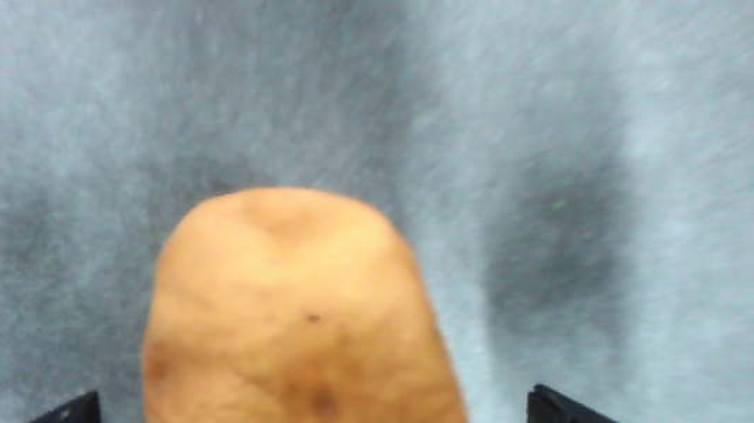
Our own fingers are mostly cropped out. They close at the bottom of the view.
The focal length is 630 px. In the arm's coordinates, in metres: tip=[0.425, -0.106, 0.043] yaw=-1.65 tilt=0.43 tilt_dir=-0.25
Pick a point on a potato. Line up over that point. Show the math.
Potato: at (303, 412)
Where the gripper would land: (315, 409)
Offset right in the image ~ -0.003 m
Offset up in the image ~ 0.002 m
Image right, in the arm's axes = (cos(yaw), sin(yaw)) = (cos(-1.65), sin(-1.65)) = (-0.079, -0.997)
Image up, in the arm's axes = (-sin(yaw), cos(yaw)) = (0.997, -0.079)
Move = offset right * image right + offset up * image up = -0.003 * (-0.079, -0.997) + 0.002 * (0.997, -0.079) = (0.002, 0.003) m
New position = tip + move = (0.425, -0.106) + (0.002, 0.003) = (0.427, -0.103) m
Length of the move = sqrt(0.002**2 + 0.003**2) = 0.004 m
Already lined up (within 0.02 m)? 0.004 < 0.02, so yes
